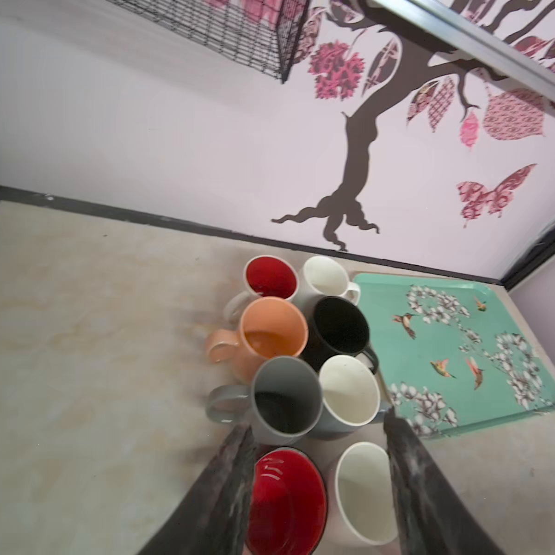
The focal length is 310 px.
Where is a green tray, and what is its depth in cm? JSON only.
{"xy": [462, 326], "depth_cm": 68.7}
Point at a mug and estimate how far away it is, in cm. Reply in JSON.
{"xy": [271, 334], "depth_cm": 44.1}
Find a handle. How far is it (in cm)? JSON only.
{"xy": [222, 343], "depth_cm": 36.8}
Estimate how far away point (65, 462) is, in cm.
31.4
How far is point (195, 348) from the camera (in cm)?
43.6
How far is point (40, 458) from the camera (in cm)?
30.8
